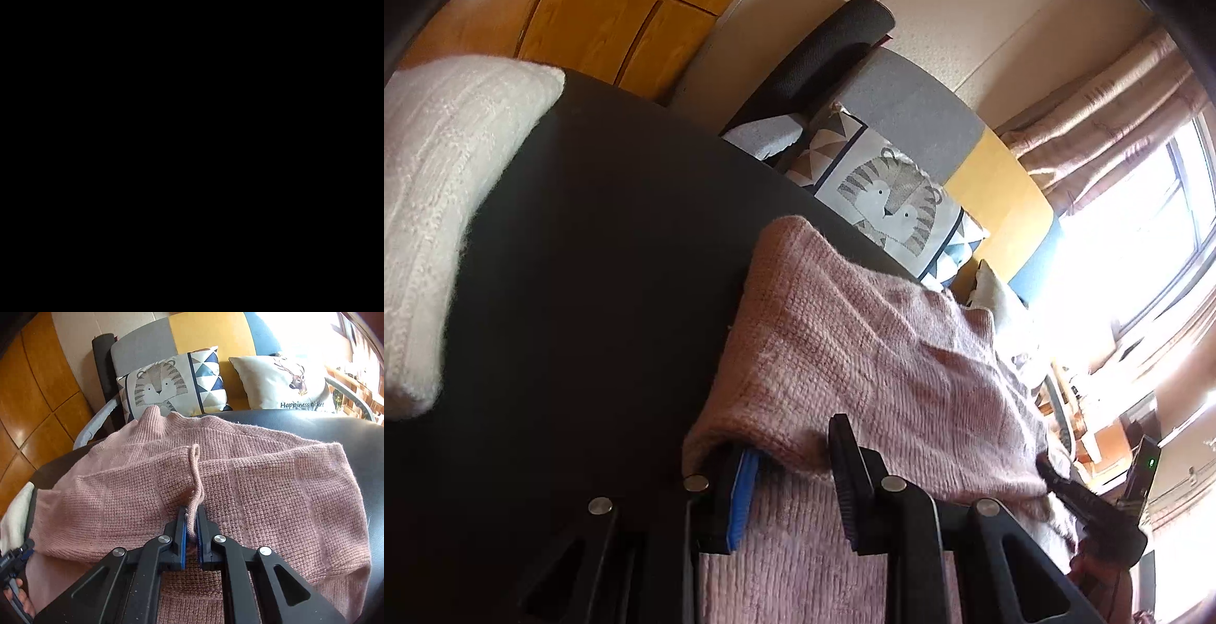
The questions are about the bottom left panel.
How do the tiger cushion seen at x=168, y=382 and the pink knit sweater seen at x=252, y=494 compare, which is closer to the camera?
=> the pink knit sweater
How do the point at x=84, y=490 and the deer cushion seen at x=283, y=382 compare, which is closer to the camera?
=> the point at x=84, y=490
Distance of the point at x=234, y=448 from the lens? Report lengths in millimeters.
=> ~158 millimeters
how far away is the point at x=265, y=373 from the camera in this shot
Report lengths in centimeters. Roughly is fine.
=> ~43 centimeters
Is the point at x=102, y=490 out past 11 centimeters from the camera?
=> yes
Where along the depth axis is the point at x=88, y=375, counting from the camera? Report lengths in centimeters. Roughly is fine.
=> ~80 centimeters
